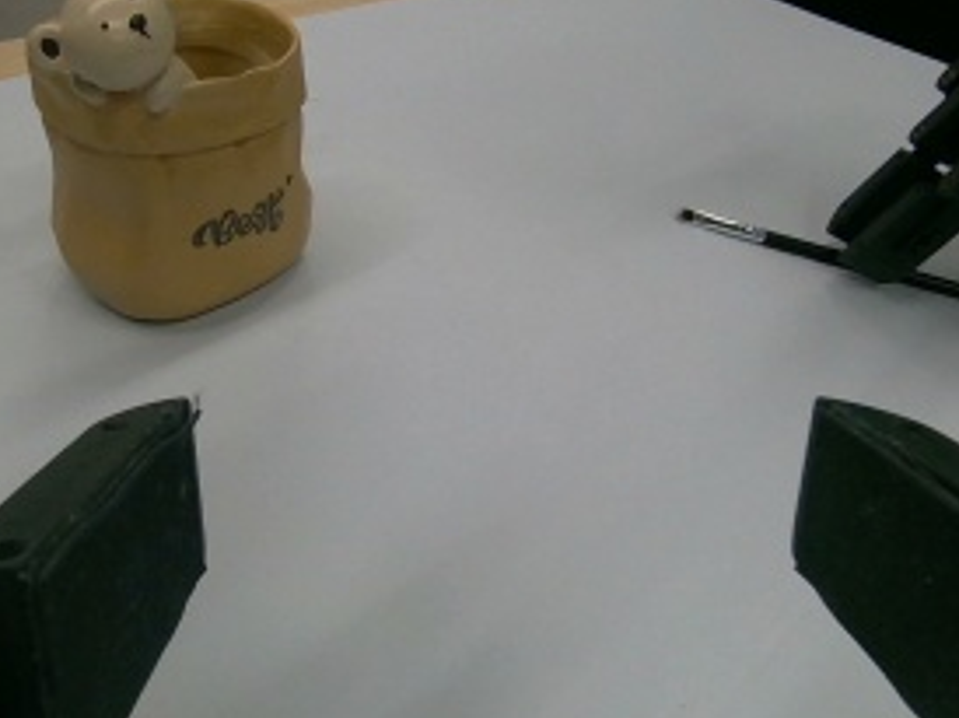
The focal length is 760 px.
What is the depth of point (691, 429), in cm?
23.9
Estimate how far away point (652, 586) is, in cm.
19.7
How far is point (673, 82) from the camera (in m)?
0.42
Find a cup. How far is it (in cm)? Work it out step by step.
Pixel: (180, 169)
Endpoints: (50, 151), (298, 142)
Span in the image = √((298 - 50)² + (151 - 142)²) = 248 px
Physical span ≈ 7.3 cm
Depth = focal length · physical span / span in the image = 760 · 7.3 / 248 = 22.4 cm
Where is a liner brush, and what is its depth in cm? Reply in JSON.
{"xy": [799, 246], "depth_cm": 31.3}
